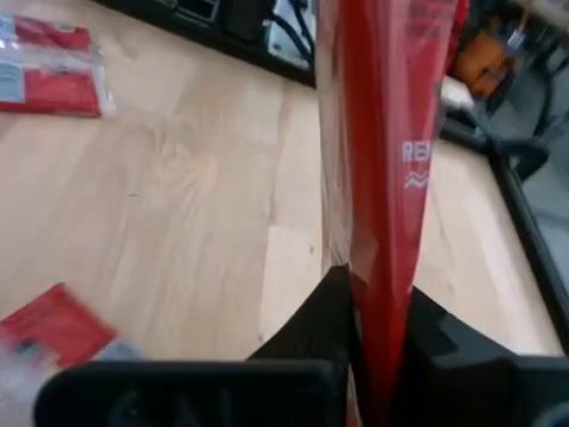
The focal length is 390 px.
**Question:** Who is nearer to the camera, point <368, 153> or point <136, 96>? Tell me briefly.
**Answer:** The closer one is point <368, 153>.

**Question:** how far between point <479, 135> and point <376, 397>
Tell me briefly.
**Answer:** Estimated: 509mm.

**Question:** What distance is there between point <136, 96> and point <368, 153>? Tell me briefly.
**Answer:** I get 313mm.

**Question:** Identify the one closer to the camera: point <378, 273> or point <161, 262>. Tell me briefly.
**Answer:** Going with point <378, 273>.

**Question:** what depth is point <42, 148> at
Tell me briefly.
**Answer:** Depth: 271mm.

